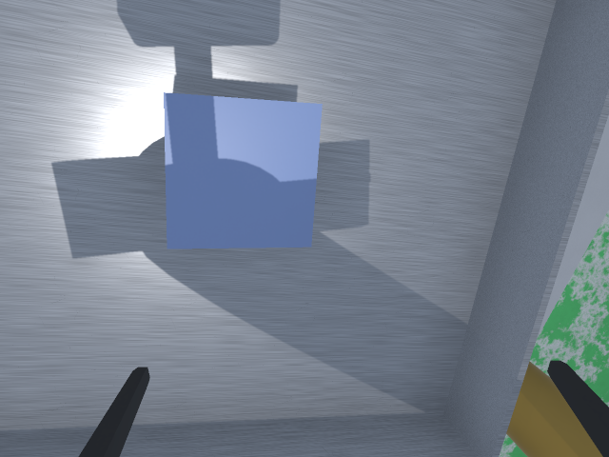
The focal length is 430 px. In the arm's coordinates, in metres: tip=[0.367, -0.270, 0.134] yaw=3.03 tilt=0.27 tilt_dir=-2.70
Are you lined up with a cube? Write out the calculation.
Cube: pixel (240, 171)
Where the gripper would land: (263, 216)
Gap right in the image ≈ -0.015 m
Gap up in the image ≈ 0.034 m
Image right, in the arm's axes = (cos(yaw), sin(yaw)) = (cos(3.03), sin(3.03)) = (-0.994, 0.111)
Image up, in the arm's axes = (-sin(yaw), cos(yaw)) = (-0.111, -0.994)
Move = gap right × image right + gap up × image up = -0.015 × (-0.994, 0.111) + 0.034 × (-0.111, -0.994) = (0.011, -0.035) m
Goal = tip + move = (0.367, -0.270) + (0.011, -0.035) = (0.378, -0.305) m
Distance to move = √(0.011² + (-0.035)²) = 0.037 m
Lined up (within 0.02 m)? 0.037 ≥ 0.02, so no
